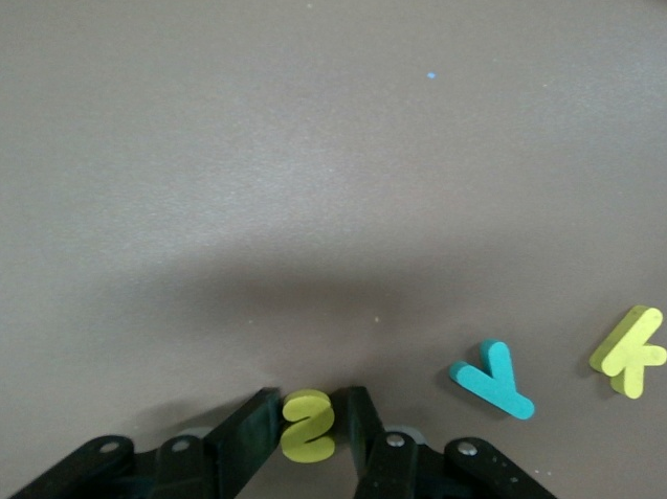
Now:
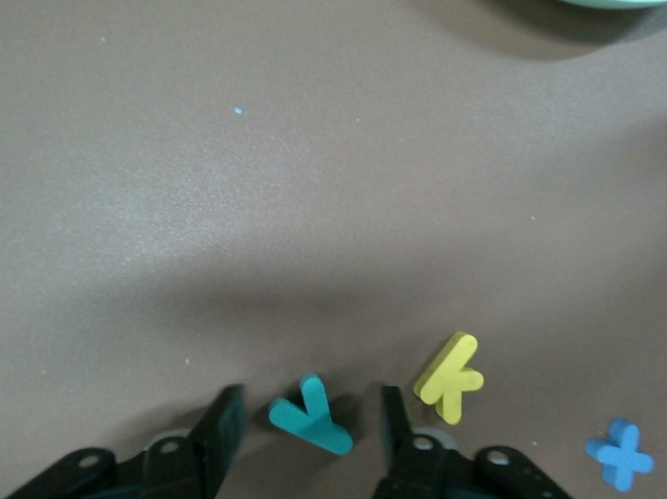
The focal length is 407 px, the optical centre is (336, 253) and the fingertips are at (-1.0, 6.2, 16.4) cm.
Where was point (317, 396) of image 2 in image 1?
[502, 360]
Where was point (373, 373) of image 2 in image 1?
[553, 341]
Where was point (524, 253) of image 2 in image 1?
out of view
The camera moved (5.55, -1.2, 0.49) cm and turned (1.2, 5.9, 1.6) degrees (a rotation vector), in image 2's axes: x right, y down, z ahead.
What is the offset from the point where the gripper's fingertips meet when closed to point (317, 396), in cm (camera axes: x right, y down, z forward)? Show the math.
Same point in image 1: (502, 360)
Lens distortion: small
With the camera's turn undone = (502, 360) rotated by (-1.2, -5.9, -1.6) degrees = (459, 361)
Disparity in x = 459 - 317 = 142 px
Pixels from centre = 459 - 336 = 123 px
Depth = (focal length * move right - pixels from centre * move ahead) / disparity = (407 * 5.55 - 123 * 0.49) / 142 = (2258.85 - 60.27) / 142 = 2198.58 / 142 = 15.5 cm
Right of the camera = (x - centre x) * depth / focal length = (317 - 336) * 15.5 / 407 = -0.7 cm
Down from the camera = (y - centre y) * depth / focal length = (396 - 253) * 15.5 / 407 = 5.4 cm
From the fingertips = (right, down, depth) - fingertips = (-0.7, 5.4, 15.5) - (-1.0, 6.2, 16.4) = (0.3, -0.8, -0.9) cm
If I closed now, would that point be between the fingertips? yes
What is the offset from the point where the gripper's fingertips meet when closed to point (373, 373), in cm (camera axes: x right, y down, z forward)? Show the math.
Same point in image 1: (553, 341)
Lens distortion: small
With the camera's turn undone = (553, 341) rotated by (-1.2, -5.9, -1.6) degrees = (505, 340)
Disparity in x = 505 - 373 = 132 px
Pixels from centre = 505 - 336 = 169 px
Depth = (focal length * move right - pixels from centre * move ahead) / disparity = (407 * 5.55 - 169 * 0.49) / 132 = (2258.85 - 82.81) / 132 = 2176.04 / 132 = 16.5 cm
Right of the camera = (x - centre x) * depth / focal length = (373 - 336) * 16.5 / 407 = 1.5 cm
Down from the camera = (y - centre y) * depth / focal length = (373 - 253) * 16.5 / 407 = 4.9 cm
From the fingertips = (right, down, depth) - fingertips = (1.5, 4.9, 16.5) - (-1.0, 6.2, 16.4) = (2.5, -1.3, 0.1) cm
If I closed now, would that point be between the fingertips? maybe
